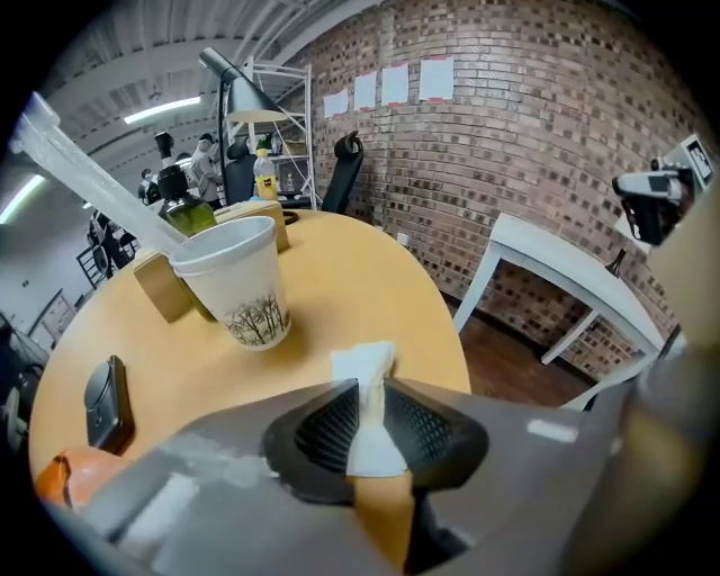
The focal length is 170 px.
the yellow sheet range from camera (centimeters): Yellow sheet not found.
larger camera distance the tissue or point 235,185: point 235,185
closest to lens, point 214,311 or point 439,258: point 214,311
